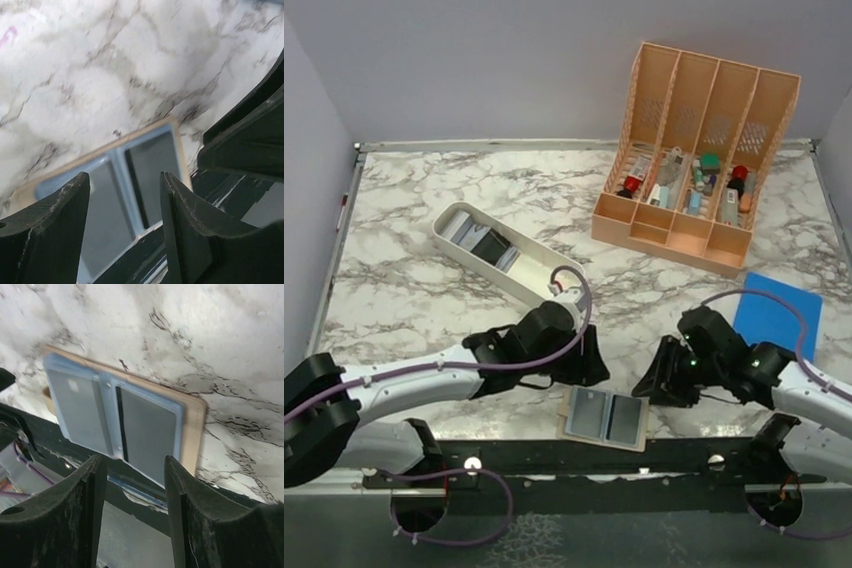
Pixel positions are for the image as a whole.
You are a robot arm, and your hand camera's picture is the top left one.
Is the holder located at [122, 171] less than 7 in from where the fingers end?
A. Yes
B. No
A.
